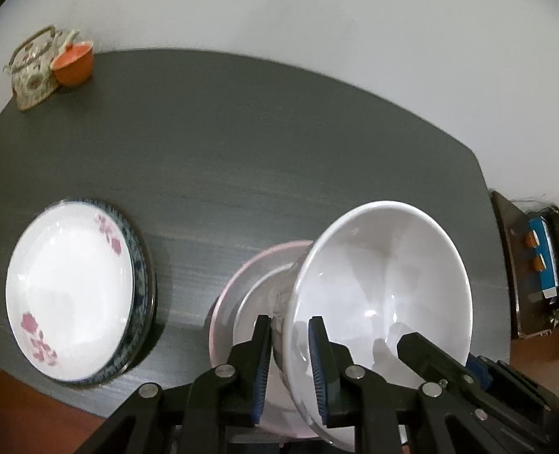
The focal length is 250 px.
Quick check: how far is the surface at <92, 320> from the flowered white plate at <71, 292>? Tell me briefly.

Just about 36 mm.

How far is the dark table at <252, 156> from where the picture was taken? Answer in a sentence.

I'd estimate 304 mm.

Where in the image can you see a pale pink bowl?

<244, 284>

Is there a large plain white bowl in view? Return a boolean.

True

